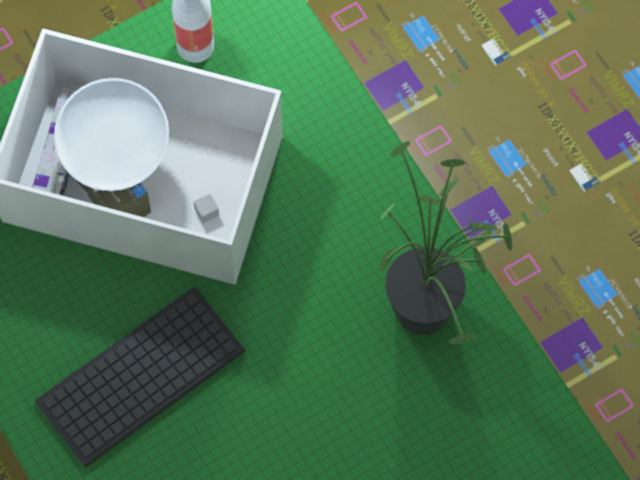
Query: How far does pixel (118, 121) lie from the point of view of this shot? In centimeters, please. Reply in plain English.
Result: Around 346 cm.
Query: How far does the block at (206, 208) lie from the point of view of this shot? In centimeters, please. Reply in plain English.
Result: Around 349 cm.
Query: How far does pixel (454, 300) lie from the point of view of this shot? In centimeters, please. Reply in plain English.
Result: Around 335 cm.
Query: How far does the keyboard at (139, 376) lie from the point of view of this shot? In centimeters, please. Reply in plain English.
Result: Around 341 cm.
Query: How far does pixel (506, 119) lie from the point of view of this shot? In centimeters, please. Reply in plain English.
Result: Around 429 cm.
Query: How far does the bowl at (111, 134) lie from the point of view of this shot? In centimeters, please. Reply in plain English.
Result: Around 346 cm.
